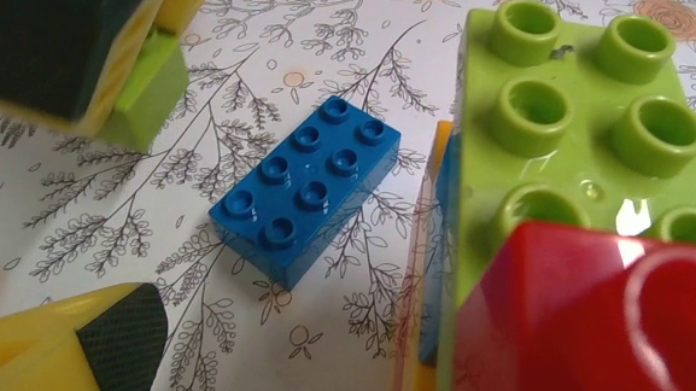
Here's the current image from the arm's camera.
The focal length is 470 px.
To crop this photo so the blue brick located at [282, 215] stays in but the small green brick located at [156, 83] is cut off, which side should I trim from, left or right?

left

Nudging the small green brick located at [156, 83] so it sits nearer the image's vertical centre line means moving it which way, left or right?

right

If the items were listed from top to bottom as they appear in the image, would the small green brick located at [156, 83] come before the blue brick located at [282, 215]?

yes

